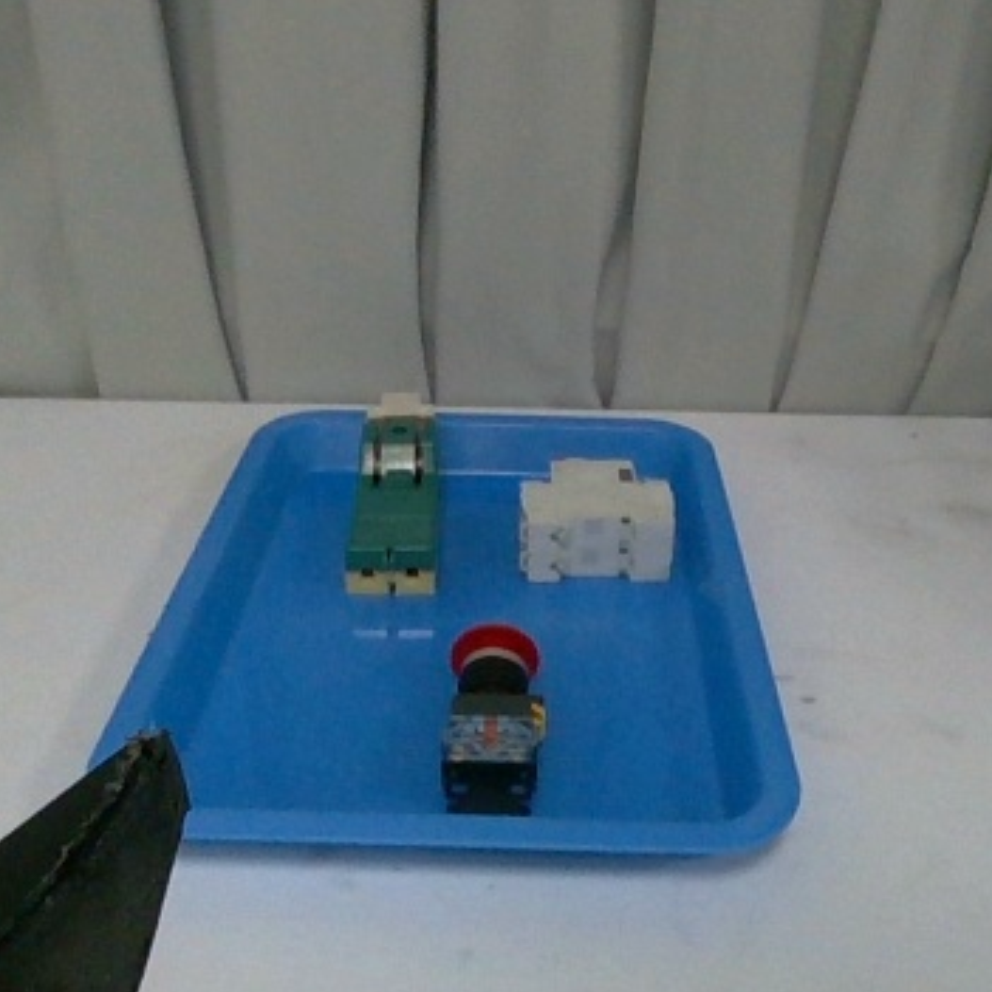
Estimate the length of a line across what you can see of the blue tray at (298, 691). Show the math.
Actual size ≈ 26.3 cm
Opposite edges: (160, 622), (762, 639)
Size in pixels = √((762 - 160)² + (639 - 622)²) = 602 px
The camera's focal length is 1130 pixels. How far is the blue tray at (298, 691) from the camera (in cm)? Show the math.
Depth = focal length × actual size / size in pixels = 1130 × 26.3 / 602 = 49.4 cm
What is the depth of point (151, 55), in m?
0.605
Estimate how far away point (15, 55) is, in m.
0.610
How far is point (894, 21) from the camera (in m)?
0.594
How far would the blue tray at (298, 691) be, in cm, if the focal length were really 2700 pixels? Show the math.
Depth = focal length × actual size / size in pixels = 2700 × 26.3 / 602 = 118.0 cm
